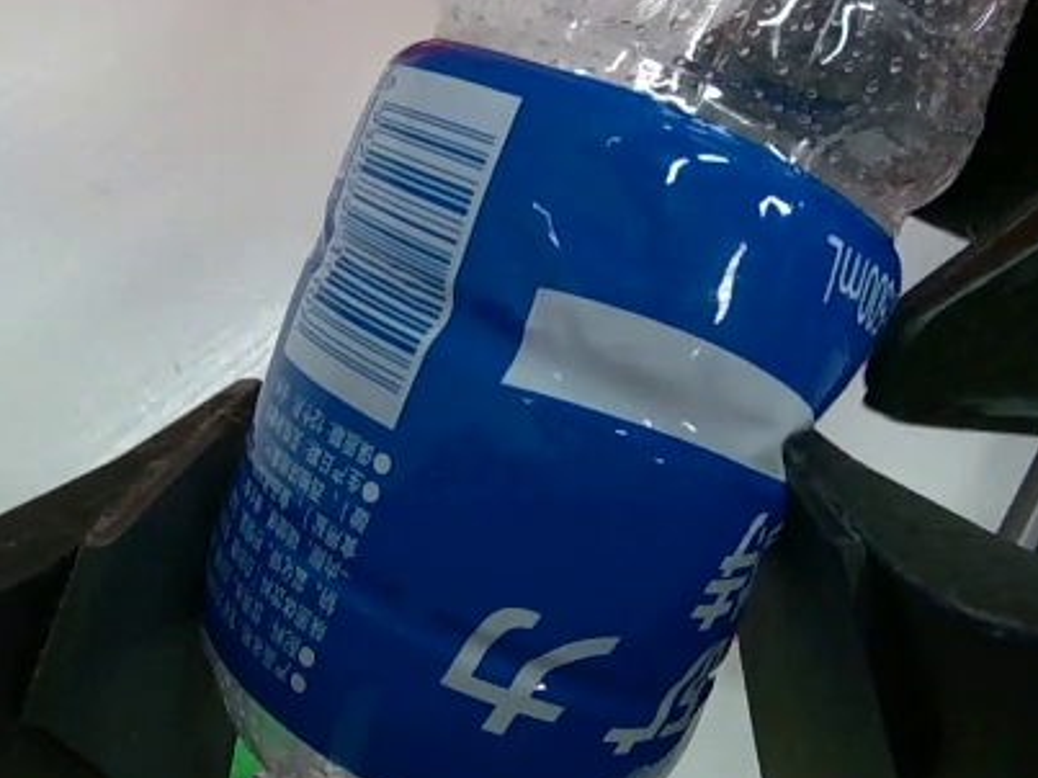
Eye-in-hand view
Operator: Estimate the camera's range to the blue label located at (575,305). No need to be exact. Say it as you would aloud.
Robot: nine centimetres
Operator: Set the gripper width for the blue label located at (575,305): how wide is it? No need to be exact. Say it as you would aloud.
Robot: five centimetres
